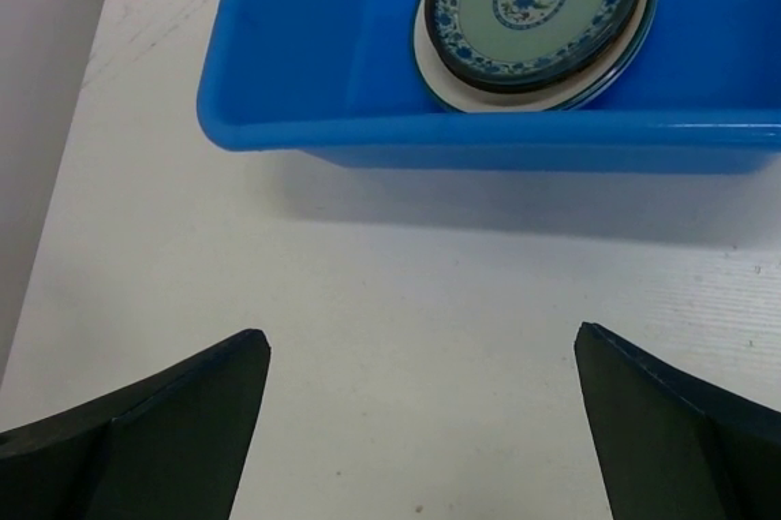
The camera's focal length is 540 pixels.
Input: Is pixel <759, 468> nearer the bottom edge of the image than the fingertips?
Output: yes
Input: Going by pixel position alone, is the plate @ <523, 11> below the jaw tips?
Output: no
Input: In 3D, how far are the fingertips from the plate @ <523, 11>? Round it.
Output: 0.31 m
